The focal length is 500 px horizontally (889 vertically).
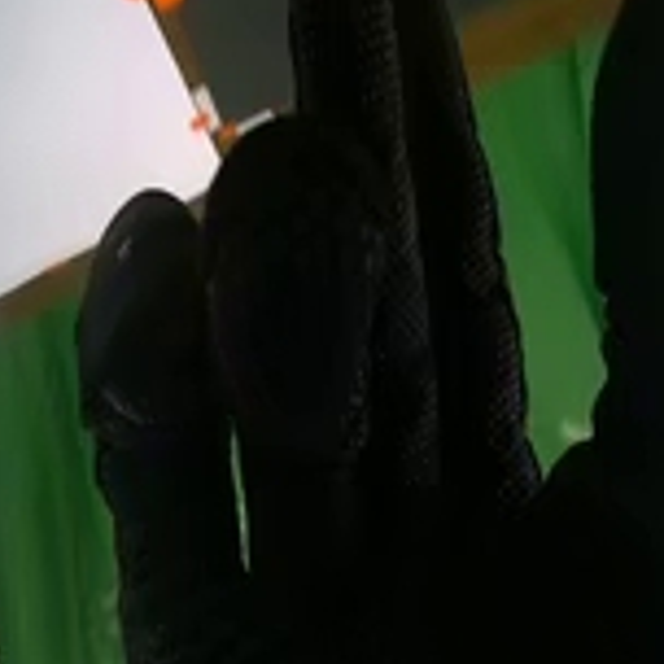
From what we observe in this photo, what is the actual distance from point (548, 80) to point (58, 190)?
127.8cm

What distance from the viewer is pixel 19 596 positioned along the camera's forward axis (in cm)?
124.3

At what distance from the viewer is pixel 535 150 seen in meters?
1.265

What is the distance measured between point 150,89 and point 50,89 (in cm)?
4.7

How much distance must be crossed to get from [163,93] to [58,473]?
1233 mm

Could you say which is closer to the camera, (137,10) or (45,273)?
(137,10)

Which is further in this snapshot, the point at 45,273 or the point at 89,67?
the point at 45,273

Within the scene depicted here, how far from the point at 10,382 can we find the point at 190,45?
127.4cm

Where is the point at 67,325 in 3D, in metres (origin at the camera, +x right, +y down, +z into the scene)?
(-0.699, -0.012, 1.352)

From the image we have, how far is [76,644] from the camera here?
128.1 centimetres

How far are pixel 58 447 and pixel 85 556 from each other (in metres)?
0.171

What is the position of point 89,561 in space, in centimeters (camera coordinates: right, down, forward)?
(-61.5, 32.7, 131.8)

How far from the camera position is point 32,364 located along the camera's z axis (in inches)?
51.44

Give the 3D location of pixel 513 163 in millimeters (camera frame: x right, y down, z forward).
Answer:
(476, -248, 1254)

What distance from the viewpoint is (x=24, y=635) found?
1.240 metres

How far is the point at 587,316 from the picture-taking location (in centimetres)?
126.0

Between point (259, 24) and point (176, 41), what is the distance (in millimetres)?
43

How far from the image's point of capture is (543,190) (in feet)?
4.141

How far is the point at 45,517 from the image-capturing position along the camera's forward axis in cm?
128.7

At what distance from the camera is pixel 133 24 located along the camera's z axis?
218mm
